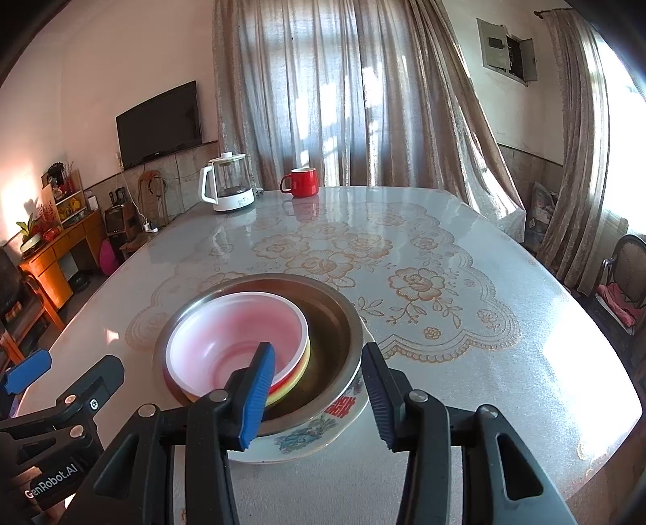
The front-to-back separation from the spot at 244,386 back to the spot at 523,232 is 4.7 ft.
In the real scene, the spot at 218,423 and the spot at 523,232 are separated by 7.6 ft, point to point.
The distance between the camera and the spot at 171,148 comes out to 5.5 ft.
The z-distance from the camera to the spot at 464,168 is 4.6 ft.
